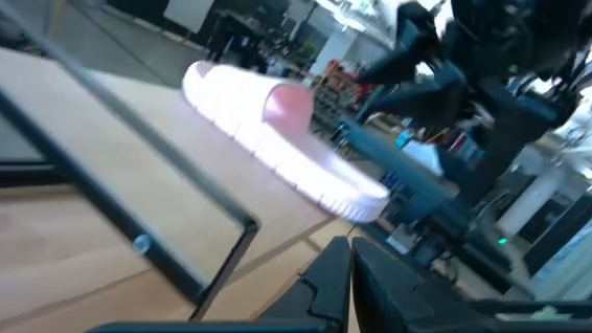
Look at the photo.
Sideways move to line up with the pink slide at pixel (265, 121), please. In cm, please. Answer: left 5.0 cm
Give the up/down error between the gripper's forward axis and the pink slide at pixel (265, 121), measured in the wrist camera view. In cm, please. Answer: up 2.0 cm
What is the projected distance from the fingertips to the pink slide at pixel (265, 121) along the approach direction? In cm, please. Answer: 15.0 cm
